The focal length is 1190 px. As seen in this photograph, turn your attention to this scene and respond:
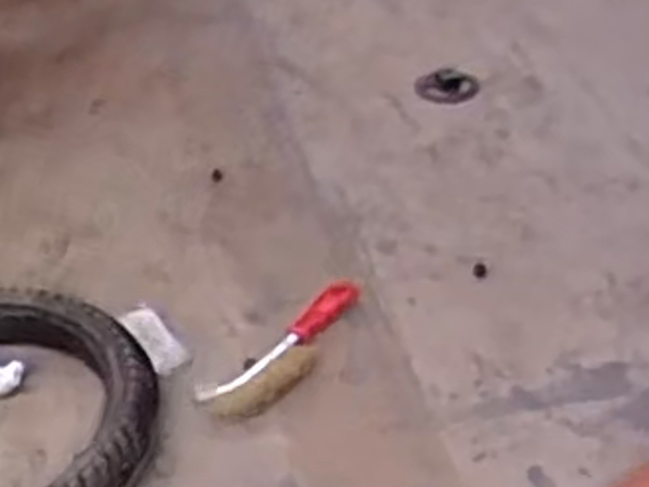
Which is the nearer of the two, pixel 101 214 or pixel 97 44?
pixel 101 214

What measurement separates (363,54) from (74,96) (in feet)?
1.453

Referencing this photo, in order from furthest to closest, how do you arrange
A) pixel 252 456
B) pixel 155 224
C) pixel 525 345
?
1. pixel 155 224
2. pixel 525 345
3. pixel 252 456

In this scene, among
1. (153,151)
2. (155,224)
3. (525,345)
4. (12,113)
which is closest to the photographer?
(525,345)

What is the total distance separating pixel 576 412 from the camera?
1.142 metres

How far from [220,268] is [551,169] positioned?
432 mm

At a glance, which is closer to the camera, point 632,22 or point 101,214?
point 101,214

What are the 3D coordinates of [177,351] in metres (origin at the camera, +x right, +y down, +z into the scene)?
(-0.152, 0.111, 1.213)

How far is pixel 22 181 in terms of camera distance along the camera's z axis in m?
1.512

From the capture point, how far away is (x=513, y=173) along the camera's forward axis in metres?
1.456

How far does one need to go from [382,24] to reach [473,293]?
2.117ft

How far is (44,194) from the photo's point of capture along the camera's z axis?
1.521 m

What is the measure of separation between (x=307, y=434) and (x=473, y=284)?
286 mm

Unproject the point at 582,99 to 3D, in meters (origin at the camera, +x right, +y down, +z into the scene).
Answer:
(0.340, -0.187, 1.608)

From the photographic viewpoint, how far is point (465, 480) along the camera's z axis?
1.079m

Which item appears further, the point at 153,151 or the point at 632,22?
the point at 632,22

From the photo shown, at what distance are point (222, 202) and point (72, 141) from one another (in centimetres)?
26.3

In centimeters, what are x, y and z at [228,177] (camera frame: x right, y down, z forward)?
(-11.5, -7.8, 143.0)

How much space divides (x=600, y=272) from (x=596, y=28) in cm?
58.0

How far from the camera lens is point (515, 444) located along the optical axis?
3.644ft

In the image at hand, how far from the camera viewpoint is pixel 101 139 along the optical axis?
60.76 inches

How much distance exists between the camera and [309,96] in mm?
1641

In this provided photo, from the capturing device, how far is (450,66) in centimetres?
167.2
